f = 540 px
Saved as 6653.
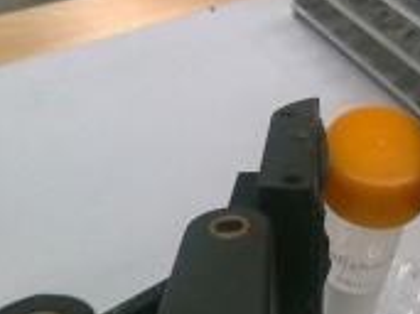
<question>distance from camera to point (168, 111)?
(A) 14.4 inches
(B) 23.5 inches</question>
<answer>A</answer>
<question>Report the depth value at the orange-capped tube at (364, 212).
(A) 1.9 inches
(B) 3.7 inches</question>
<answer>B</answer>
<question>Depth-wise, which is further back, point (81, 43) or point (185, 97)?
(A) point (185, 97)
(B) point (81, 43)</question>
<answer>B</answer>
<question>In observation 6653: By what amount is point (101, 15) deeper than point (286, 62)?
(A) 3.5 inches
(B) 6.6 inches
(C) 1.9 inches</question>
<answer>A</answer>
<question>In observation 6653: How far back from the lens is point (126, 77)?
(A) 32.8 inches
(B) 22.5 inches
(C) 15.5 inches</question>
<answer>C</answer>
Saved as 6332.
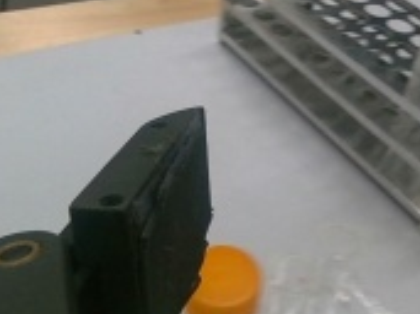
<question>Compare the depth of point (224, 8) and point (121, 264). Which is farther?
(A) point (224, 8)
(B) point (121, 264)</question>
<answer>A</answer>
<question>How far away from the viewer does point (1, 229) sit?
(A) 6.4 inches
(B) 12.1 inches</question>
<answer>B</answer>
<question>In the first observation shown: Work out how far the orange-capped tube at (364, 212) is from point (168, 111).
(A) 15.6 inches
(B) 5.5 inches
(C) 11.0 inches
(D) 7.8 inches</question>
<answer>C</answer>
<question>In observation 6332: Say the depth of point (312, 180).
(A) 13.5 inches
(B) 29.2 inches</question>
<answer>A</answer>
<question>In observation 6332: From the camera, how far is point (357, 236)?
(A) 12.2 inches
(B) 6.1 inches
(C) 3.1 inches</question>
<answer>A</answer>
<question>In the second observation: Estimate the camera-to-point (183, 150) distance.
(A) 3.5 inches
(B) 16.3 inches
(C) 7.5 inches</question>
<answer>A</answer>
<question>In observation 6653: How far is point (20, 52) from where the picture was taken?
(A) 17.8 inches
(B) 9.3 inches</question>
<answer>A</answer>
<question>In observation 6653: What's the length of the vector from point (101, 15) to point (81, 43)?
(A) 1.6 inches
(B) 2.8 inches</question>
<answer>A</answer>
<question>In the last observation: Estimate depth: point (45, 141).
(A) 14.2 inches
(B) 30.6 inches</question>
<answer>A</answer>
